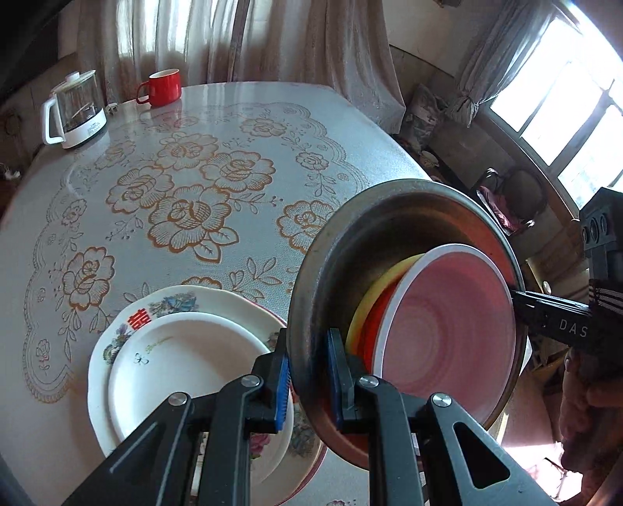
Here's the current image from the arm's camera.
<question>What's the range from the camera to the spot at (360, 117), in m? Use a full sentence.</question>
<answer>Measured from the camera, the spot at (360, 117) is 0.548 m away.</answer>
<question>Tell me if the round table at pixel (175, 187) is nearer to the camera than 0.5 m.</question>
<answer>Yes</answer>
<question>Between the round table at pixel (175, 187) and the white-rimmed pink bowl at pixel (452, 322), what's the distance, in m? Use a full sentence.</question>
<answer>Between the round table at pixel (175, 187) and the white-rimmed pink bowl at pixel (452, 322), the distance is 0.372 m.</answer>
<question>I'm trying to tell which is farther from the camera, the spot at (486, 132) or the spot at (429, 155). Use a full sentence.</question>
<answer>Between the spot at (429, 155) and the spot at (486, 132), the one that lies farther from the camera is the spot at (429, 155).</answer>
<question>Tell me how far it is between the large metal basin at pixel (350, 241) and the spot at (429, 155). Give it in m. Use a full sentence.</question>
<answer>distance from the large metal basin at pixel (350, 241) to the spot at (429, 155) is roughly 2.571 m</answer>
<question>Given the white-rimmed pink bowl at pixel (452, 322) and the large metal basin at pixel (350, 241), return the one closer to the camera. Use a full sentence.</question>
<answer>For the white-rimmed pink bowl at pixel (452, 322) versus the large metal basin at pixel (350, 241), closer to the camera is the large metal basin.</answer>
